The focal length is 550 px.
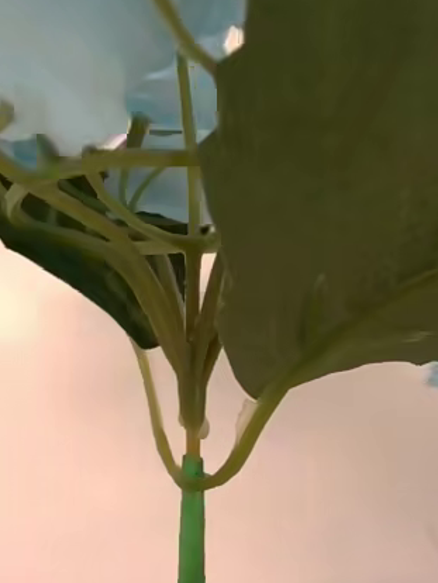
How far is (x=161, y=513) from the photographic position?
0.724ft

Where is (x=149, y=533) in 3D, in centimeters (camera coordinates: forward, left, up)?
(21.8, 2.8, -9.9)

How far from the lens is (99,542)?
21.6 cm

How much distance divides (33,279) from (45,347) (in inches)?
1.23

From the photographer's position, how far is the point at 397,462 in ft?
0.761

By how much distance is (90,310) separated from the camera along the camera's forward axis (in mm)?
240

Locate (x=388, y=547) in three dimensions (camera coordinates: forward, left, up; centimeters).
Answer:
(22.3, -7.0, -10.6)

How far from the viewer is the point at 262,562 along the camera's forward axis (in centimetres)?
21.8

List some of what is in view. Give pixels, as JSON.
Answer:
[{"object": "broad leaf", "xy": [406, 138]}]

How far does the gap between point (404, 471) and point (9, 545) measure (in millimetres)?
168

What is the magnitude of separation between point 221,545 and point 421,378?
4.39 inches

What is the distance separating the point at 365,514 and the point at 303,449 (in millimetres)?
37

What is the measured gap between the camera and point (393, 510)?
0.744 feet

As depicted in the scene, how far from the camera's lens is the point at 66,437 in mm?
226

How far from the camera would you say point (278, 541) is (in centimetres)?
22.1
